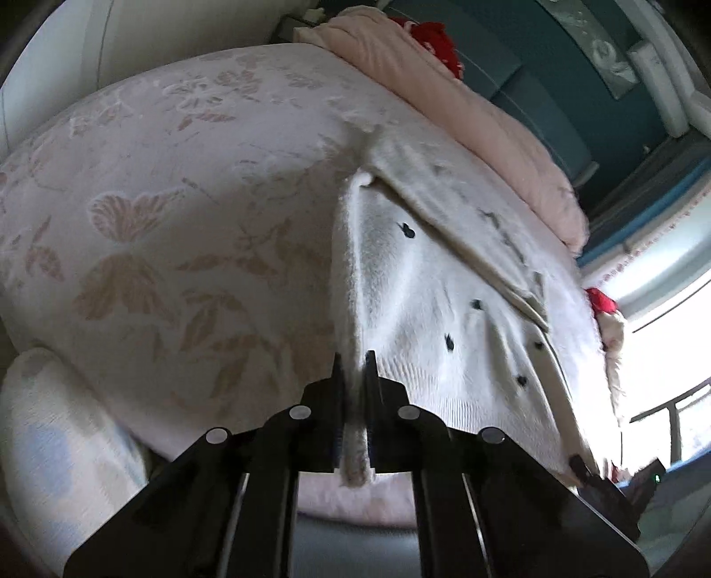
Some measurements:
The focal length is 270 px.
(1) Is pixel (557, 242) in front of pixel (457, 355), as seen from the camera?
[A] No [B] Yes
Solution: [A] No
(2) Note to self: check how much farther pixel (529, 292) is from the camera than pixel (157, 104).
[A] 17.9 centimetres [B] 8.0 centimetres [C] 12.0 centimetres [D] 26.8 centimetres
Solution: [D] 26.8 centimetres
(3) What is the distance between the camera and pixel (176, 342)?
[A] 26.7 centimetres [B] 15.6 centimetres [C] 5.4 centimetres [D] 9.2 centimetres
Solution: [B] 15.6 centimetres
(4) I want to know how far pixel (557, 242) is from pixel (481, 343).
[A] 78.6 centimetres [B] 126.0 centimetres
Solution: [B] 126.0 centimetres
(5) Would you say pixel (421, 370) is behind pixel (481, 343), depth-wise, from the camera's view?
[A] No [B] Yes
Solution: [A] No
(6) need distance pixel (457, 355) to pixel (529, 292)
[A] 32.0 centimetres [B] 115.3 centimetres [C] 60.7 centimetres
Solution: [A] 32.0 centimetres
